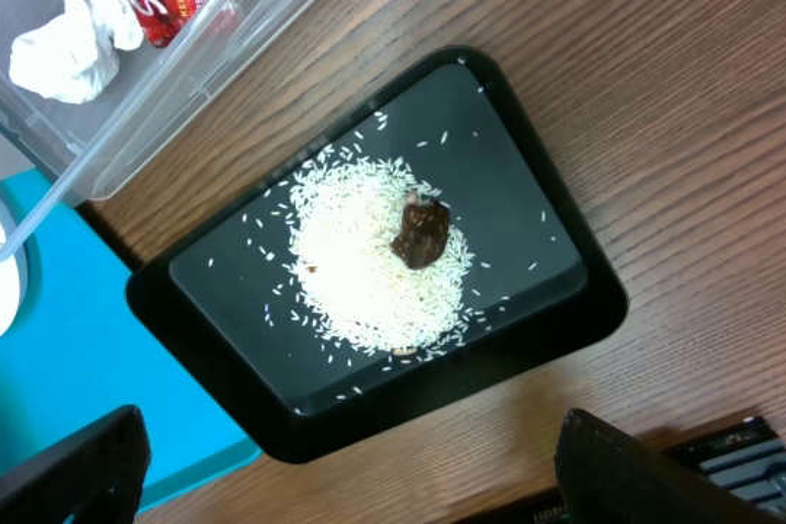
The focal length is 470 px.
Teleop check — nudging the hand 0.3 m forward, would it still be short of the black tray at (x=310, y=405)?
Nope
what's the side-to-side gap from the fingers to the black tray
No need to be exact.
0.03 m left
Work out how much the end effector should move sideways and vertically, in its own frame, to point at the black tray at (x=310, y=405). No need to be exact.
0.03 m left and 0.19 m down
